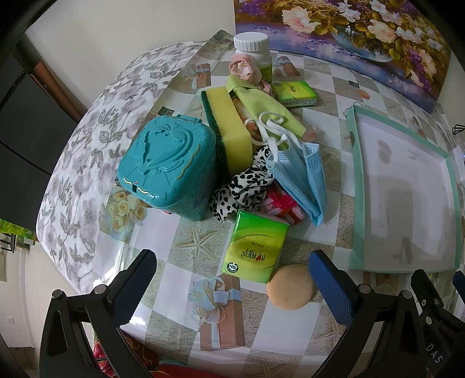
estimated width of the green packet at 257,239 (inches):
1.8
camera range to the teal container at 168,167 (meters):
0.127
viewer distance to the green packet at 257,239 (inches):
5.9
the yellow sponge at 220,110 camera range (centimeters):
16.2
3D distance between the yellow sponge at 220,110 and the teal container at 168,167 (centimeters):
8.2
